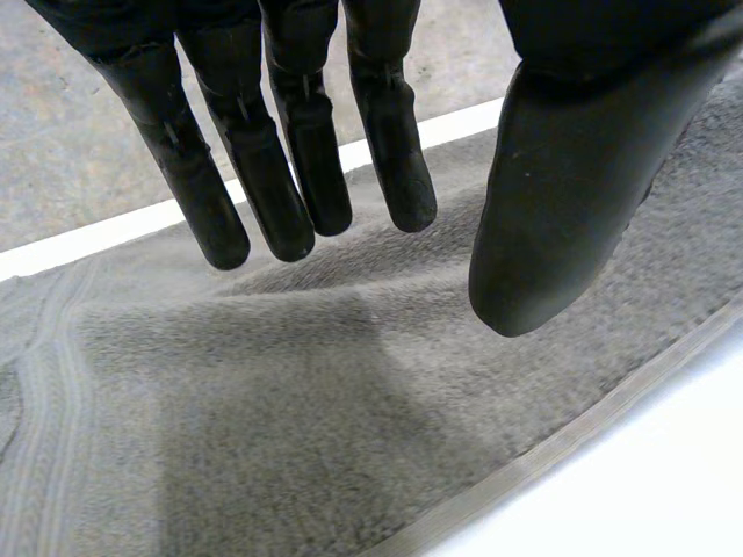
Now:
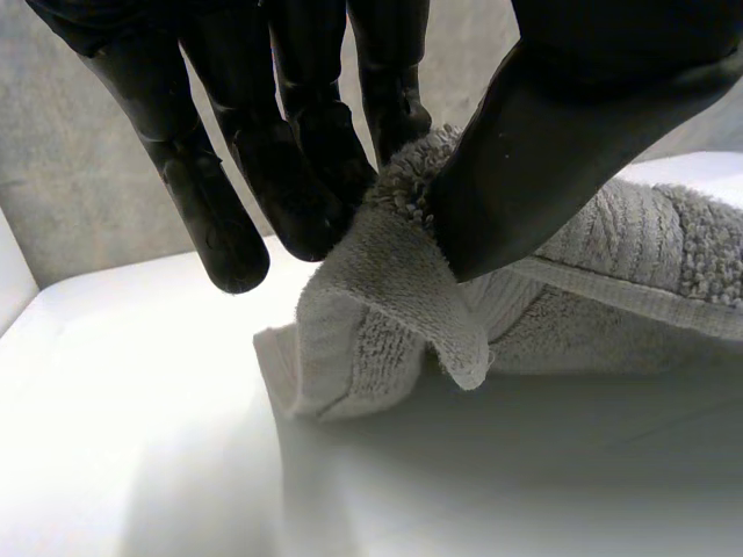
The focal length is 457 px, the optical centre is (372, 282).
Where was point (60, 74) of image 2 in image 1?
out of view
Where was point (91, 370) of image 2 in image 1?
out of view
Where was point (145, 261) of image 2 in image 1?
[8, 251]
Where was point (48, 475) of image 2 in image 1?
out of view
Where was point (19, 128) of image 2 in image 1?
out of view
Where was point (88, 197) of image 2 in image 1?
out of view
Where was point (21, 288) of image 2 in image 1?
out of view
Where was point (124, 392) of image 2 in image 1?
out of view
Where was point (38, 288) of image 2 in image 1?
out of view
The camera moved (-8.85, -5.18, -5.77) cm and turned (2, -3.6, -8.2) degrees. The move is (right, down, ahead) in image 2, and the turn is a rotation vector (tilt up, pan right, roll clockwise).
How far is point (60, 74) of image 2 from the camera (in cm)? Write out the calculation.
Same point in image 1: out of view, so can't triangulate
Estimated depth: about 55.3 cm
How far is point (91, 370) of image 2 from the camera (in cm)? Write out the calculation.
Same point in image 1: out of view, so can't triangulate
Estimated depth: about 39.3 cm
